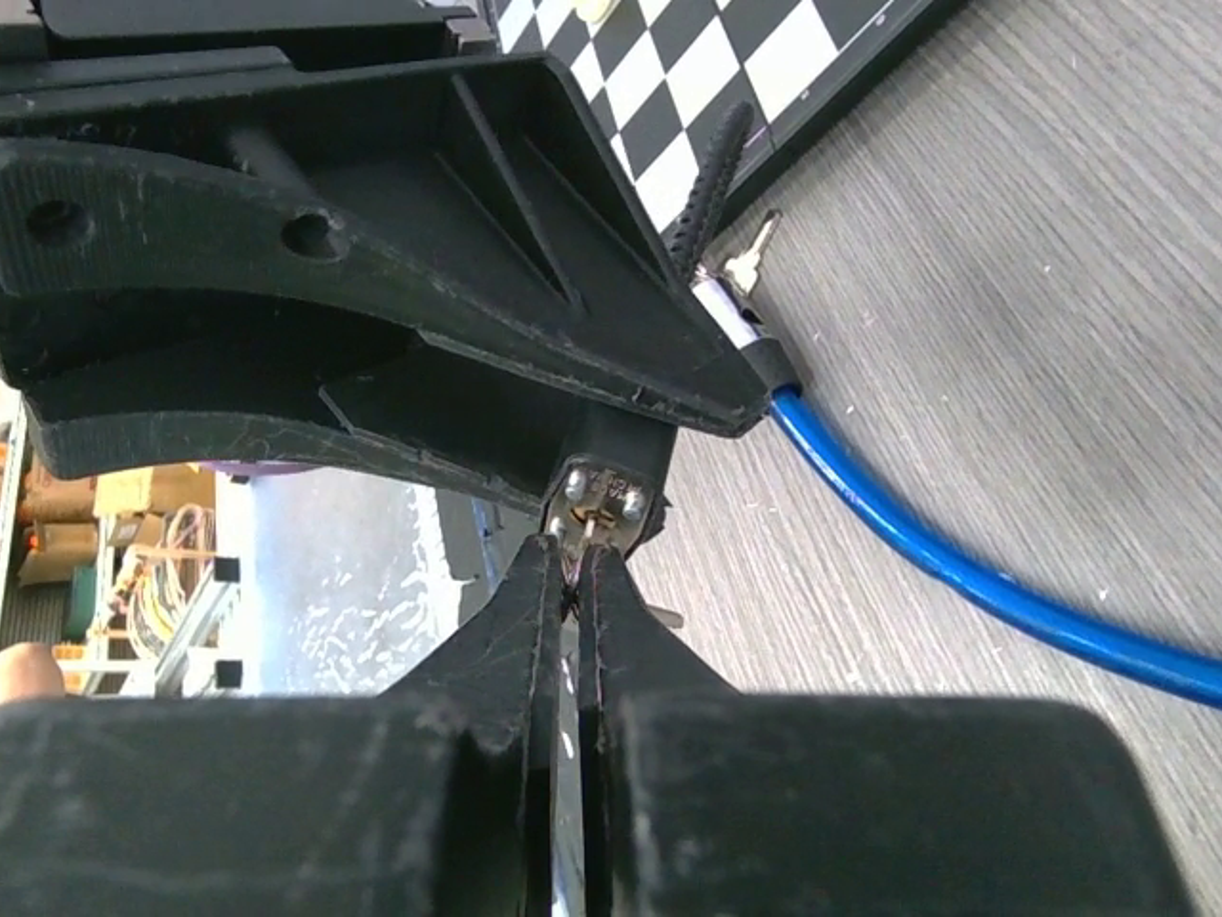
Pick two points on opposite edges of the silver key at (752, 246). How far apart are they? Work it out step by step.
Actual size ≈ 3.5 cm
Edge pixels: (733, 287), (771, 210)
Size in pixels = √((771 − 733)² + (287 − 210)²) = 86 px
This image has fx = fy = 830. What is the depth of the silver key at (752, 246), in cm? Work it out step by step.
Depth = focal length × actual size / size in pixels = 830 × 3.5 / 86 = 33.8 cm
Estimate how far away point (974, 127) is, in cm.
27.7
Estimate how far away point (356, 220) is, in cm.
12.1
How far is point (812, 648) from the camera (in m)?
0.300
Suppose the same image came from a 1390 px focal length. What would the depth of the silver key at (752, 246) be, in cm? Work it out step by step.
Depth = focal length × actual size / size in pixels = 1390 × 3.5 / 86 = 56.6 cm
